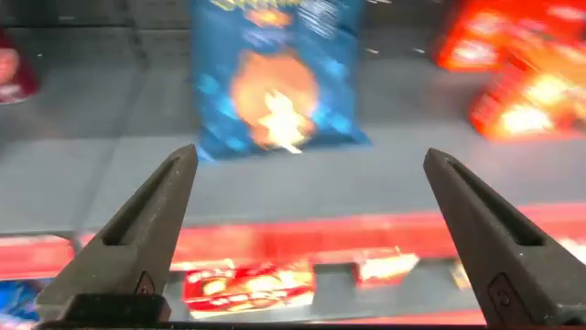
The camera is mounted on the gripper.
The camera is separated from the spot at 208,57 by thirty centimetres.
Between the spot at 89,93 and the spot at 571,115, the one that comes first in depth is the spot at 571,115.
From where the picture was taken, the spot at 21,246 is about twenty-seven centimetres away.
From the spot at 388,271 to the spot at 89,93 it is fifty-nine centimetres.
